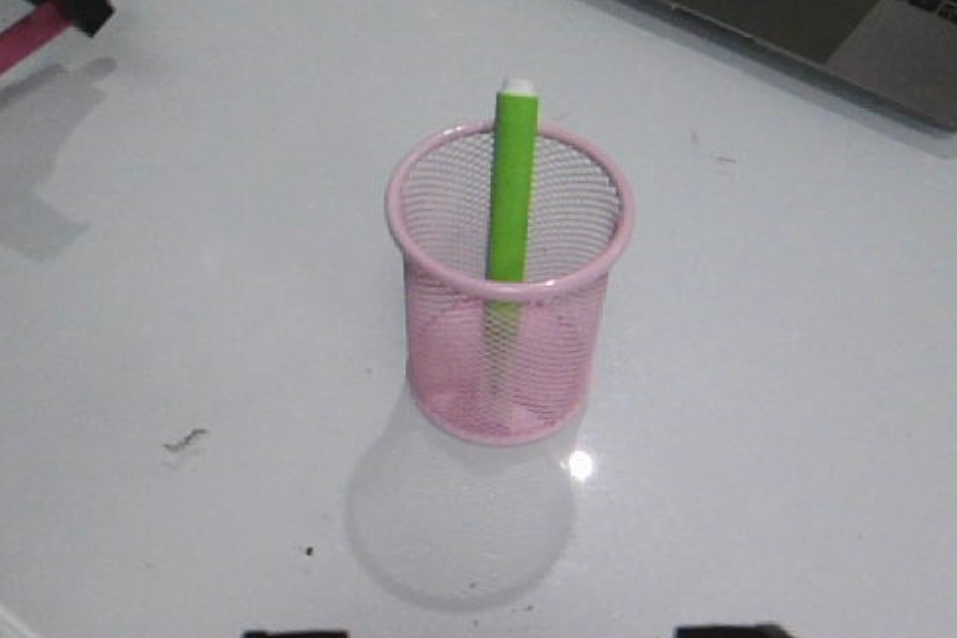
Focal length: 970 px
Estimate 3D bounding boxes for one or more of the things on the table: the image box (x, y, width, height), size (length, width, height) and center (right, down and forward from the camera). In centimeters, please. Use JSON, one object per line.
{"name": "pink mesh pen holder", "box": [386, 122, 246, 323], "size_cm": [8.5, 8.4, 10.1], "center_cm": [1.0, -0.8, 39.1]}

